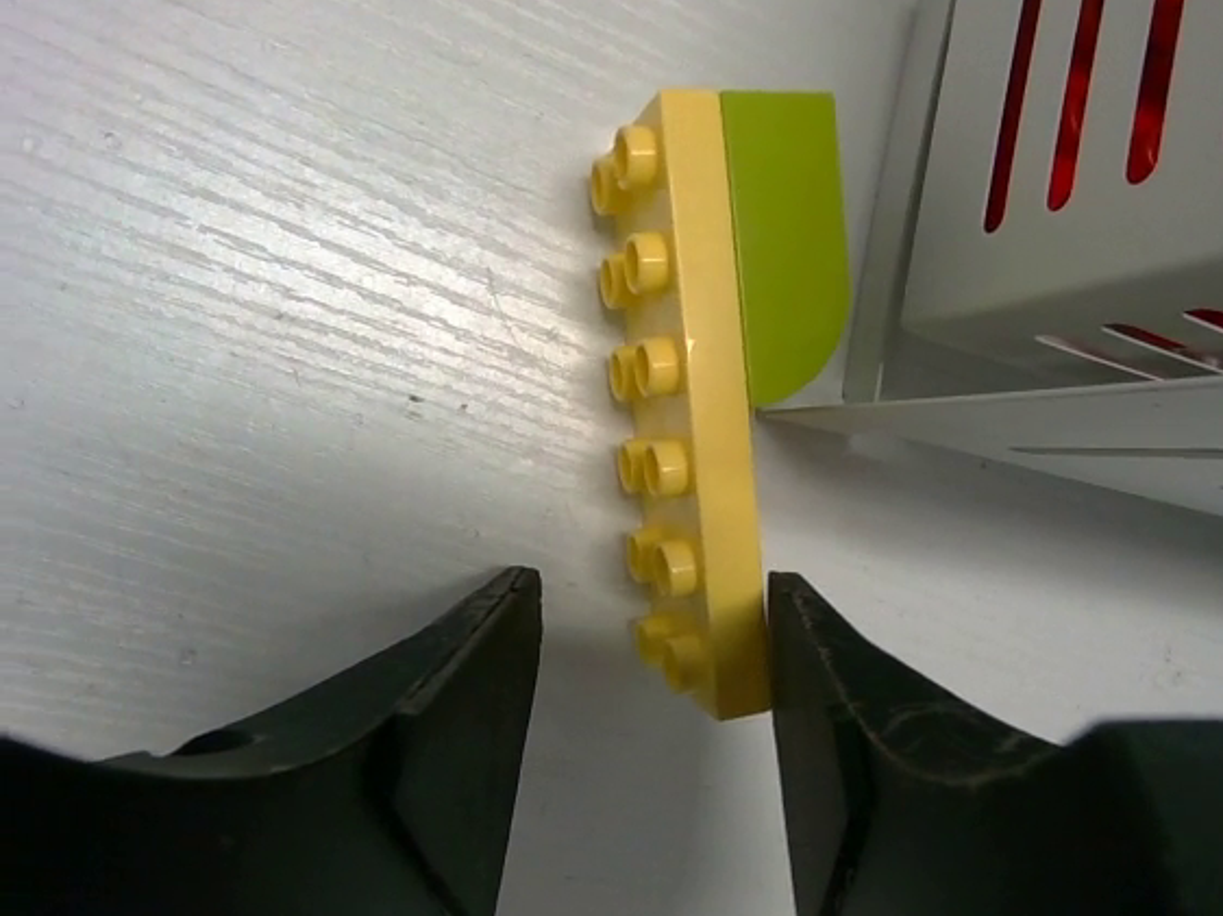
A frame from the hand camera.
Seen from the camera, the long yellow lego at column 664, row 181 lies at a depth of 129 millimeters.
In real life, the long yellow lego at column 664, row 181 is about 95 millimeters long.
